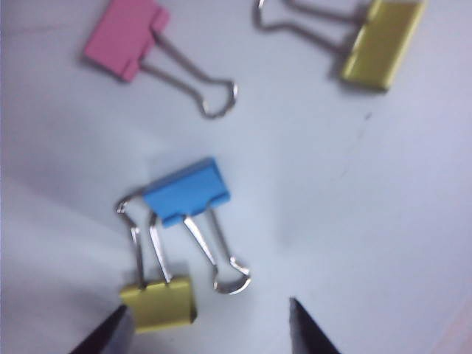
| width across the blue clip near 194,189 | 1.6cm |
| distance from camera to the blue clip near 194,189 | 11.1cm |
| distance between the blue clip near 194,189 and the yellow clip near 382,40 | 7.4cm |
| est. length of the blue clip near 194,189 | 2.6cm |
